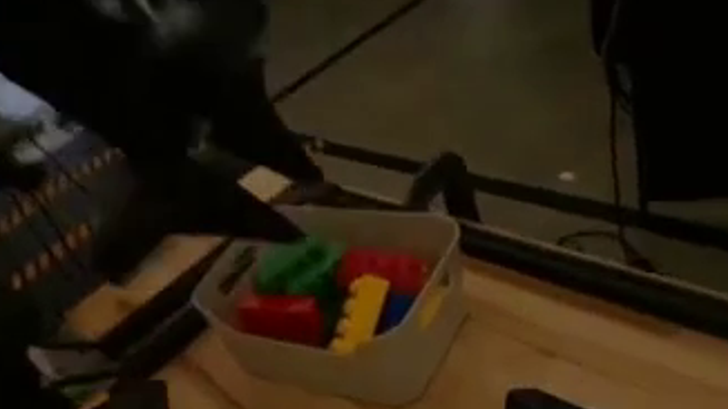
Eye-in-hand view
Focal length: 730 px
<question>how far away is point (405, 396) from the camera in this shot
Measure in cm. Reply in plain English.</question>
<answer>From the lens, point (405, 396) is about 53.2 cm away.</answer>
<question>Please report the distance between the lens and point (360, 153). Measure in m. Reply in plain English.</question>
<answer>Point (360, 153) appears at a camera distance of 2.723 m.</answer>
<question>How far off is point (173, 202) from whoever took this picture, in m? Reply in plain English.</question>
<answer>From where the picture was taken, point (173, 202) is about 0.337 m away.</answer>
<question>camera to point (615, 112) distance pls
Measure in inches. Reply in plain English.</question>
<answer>From the viewpoint of this photo, point (615, 112) is 86.1 in away.</answer>
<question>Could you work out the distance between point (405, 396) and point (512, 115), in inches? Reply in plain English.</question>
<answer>The distance of point (405, 396) from point (512, 115) is about 86.4 in.</answer>
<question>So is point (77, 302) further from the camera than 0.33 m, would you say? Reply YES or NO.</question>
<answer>YES</answer>
